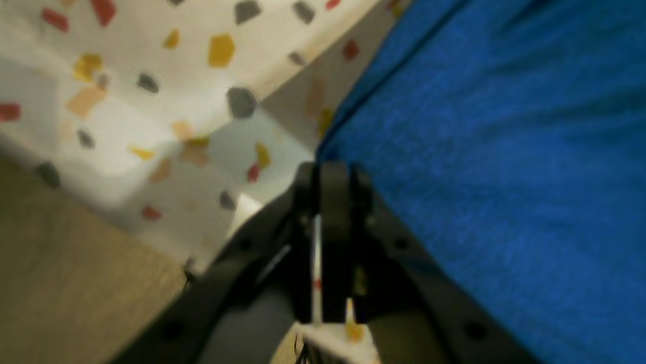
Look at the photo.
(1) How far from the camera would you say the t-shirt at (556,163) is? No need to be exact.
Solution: roughly 19 cm
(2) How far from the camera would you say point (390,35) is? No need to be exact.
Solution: roughly 17 cm
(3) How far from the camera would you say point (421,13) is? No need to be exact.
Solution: roughly 17 cm
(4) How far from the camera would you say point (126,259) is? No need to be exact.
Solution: roughly 96 cm
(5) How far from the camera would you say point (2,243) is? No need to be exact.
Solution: roughly 90 cm
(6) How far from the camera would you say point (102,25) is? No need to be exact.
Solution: roughly 16 cm
